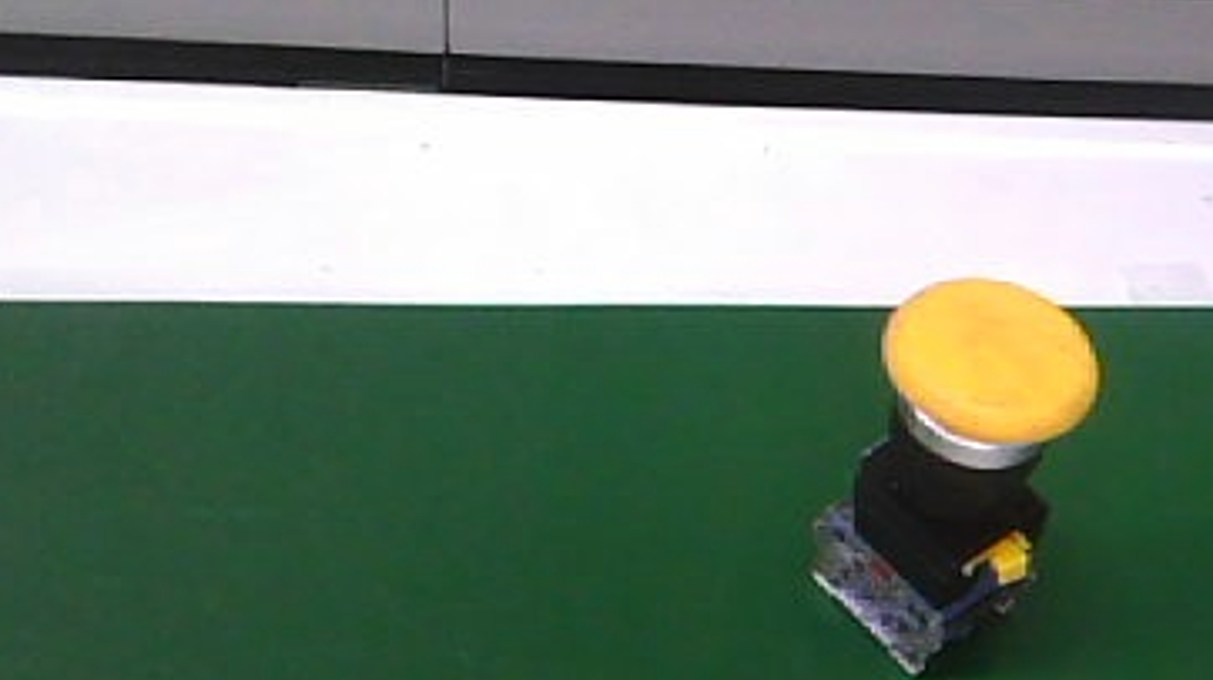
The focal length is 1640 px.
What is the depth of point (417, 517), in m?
0.333
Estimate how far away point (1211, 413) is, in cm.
38.7
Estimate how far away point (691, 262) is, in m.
0.494
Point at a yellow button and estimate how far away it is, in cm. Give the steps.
Location: (986, 356)
Edge pixels: (886, 361), (1097, 361)
Size in pixels = 1097 − 886 = 211 px
Actual size ≈ 3.6 cm
Depth = focal length × actual size ÷ size in pixels = 1640 × 3.6 ÷ 211 = 28.0 cm
